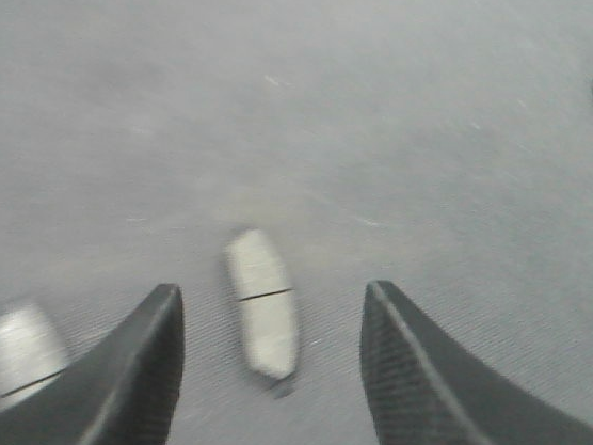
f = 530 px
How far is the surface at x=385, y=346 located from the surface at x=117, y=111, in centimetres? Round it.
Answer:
That's roughly 36 centimetres.
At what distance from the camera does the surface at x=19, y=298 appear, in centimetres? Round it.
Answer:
Its depth is about 34 centimetres.
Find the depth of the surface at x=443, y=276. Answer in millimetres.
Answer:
Maybe 386 millimetres.
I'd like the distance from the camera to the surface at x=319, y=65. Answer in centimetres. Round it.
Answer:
Depth: 46 centimetres.
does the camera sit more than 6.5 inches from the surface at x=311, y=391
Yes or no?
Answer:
Yes
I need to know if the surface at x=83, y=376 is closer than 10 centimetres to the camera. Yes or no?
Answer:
Yes
